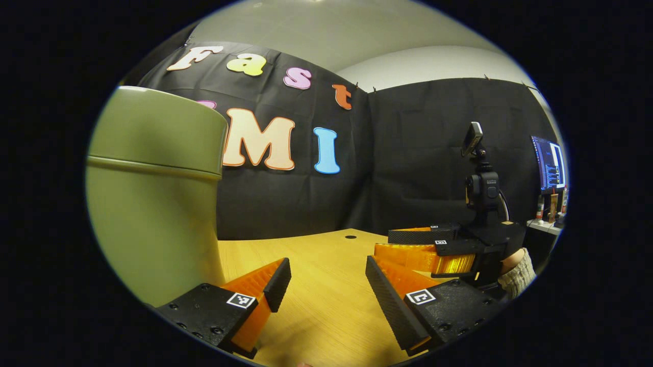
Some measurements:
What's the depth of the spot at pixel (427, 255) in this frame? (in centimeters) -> 16.5 centimeters
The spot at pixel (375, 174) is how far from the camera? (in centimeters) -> 100.5 centimeters
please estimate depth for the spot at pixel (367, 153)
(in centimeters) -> 108.7 centimeters
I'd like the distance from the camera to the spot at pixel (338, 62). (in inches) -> 66.6 inches
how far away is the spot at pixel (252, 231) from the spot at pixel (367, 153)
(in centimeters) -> 89.8 centimeters
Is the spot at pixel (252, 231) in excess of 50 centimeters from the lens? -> yep
